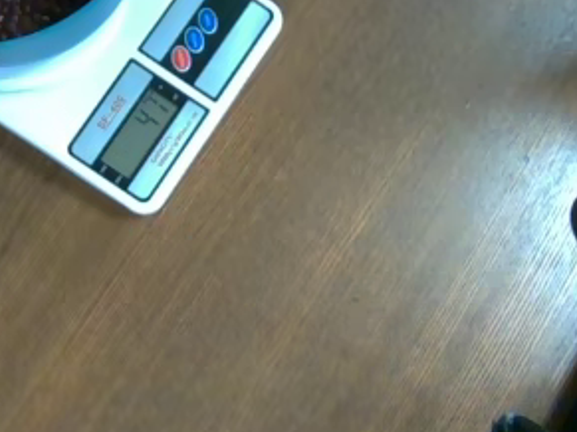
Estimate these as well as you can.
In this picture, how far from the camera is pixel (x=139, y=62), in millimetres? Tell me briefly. 373 mm, roughly.
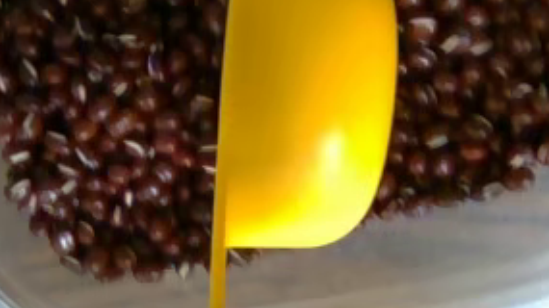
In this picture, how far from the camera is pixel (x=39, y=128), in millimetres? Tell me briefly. 151 mm, roughly.
